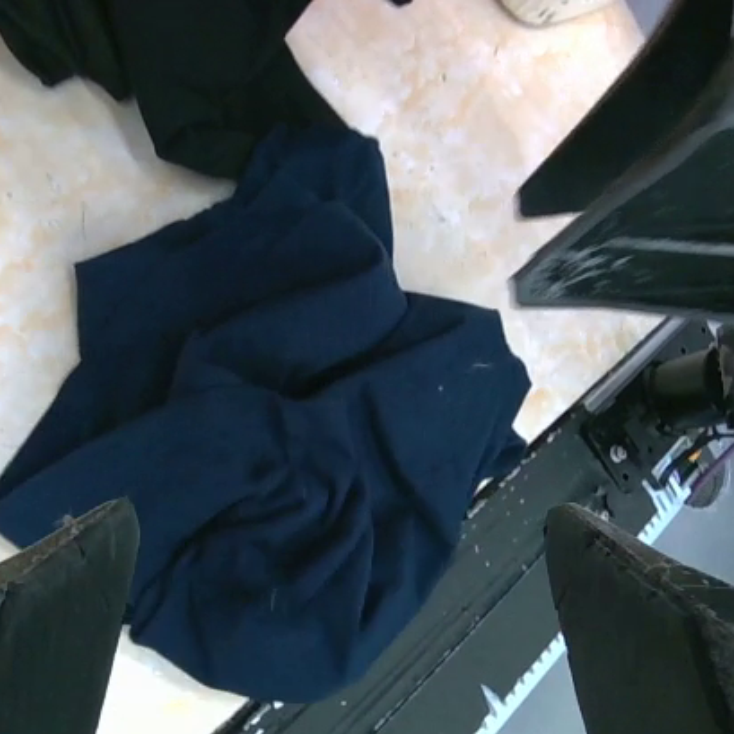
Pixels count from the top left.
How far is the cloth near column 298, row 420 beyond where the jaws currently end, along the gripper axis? 15.1 cm
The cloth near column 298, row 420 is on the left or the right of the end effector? left
